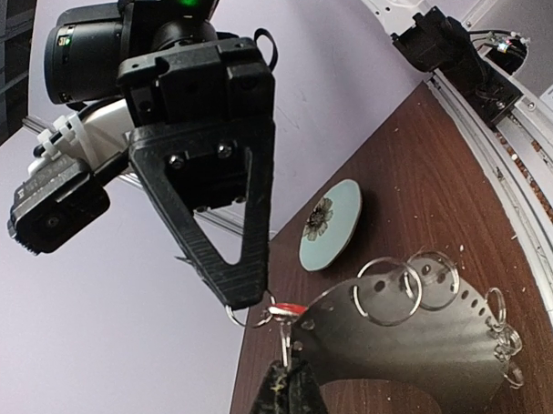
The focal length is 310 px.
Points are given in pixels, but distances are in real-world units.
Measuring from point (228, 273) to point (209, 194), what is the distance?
0.048 metres

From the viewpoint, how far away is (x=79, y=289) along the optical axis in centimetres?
63.8

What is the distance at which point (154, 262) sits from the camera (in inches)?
31.18

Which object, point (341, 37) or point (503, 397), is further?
point (341, 37)

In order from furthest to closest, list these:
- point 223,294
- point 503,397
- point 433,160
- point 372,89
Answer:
point 372,89, point 433,160, point 503,397, point 223,294

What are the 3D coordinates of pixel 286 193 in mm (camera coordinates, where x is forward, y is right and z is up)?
(878, 29, 39)

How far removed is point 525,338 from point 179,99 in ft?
1.017

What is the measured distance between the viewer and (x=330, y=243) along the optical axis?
583 mm

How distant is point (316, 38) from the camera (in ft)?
1.821

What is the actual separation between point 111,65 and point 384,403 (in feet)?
1.358

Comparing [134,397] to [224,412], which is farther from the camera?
[224,412]

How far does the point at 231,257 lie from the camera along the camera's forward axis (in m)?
0.938

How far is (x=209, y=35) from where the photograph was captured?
0.174 m

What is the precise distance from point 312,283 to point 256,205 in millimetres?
495

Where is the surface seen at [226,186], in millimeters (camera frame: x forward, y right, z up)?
(146, -24, 10)

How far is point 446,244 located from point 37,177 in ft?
1.285

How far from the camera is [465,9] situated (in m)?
0.452

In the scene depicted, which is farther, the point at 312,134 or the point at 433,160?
the point at 312,134

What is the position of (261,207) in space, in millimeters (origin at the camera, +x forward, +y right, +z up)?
(123, -6, 0)

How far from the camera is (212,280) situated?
11.0cm

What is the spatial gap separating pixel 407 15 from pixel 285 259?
0.606 meters

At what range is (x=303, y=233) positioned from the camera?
68.0cm

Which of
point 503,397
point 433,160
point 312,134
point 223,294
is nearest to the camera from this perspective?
point 223,294
